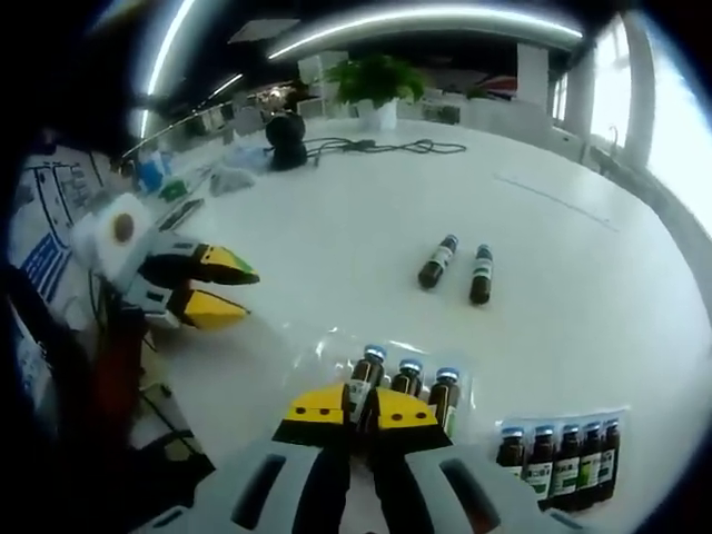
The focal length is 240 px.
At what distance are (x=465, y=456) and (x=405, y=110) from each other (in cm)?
389.0

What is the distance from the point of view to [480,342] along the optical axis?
0.16 metres

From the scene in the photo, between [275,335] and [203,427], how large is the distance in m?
0.10

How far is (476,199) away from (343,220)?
205 mm

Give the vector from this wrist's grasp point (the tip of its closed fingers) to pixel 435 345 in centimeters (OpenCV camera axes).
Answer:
(3.8, -0.2, 3.7)

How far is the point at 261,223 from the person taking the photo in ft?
1.03

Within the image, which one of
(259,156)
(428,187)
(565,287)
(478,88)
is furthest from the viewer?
(478,88)

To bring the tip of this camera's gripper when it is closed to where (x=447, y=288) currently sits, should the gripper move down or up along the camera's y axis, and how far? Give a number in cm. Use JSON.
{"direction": "up", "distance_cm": 4.1}

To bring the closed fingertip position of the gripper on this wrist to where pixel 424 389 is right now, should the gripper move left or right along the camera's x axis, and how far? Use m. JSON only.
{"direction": "right", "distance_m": 0.026}

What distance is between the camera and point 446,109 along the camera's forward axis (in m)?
2.59

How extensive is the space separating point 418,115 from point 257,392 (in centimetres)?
379.8

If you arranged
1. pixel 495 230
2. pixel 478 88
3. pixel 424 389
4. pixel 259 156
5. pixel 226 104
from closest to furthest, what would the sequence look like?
pixel 424 389 → pixel 495 230 → pixel 259 156 → pixel 478 88 → pixel 226 104

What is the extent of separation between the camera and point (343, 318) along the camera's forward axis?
0.617 feet

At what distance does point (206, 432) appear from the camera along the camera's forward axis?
0.11 meters

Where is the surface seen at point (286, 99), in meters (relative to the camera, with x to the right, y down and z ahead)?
(-1.500, -3.167, 3.233)

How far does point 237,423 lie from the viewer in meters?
0.12

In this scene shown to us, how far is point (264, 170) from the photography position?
50.5 cm

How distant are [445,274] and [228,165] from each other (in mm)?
623

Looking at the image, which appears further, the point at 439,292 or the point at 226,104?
the point at 226,104

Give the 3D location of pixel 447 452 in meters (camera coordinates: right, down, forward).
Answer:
(0.024, 0.054, 0.053)

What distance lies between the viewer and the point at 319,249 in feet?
0.84

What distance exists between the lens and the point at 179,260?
0.15 m

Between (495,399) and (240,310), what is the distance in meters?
0.19

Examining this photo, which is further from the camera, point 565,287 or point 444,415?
point 565,287

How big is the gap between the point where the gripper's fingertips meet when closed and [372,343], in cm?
4.3

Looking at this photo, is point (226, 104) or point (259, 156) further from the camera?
point (226, 104)

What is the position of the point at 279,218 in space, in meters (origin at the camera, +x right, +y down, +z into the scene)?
(-0.129, -0.079, 0.318)
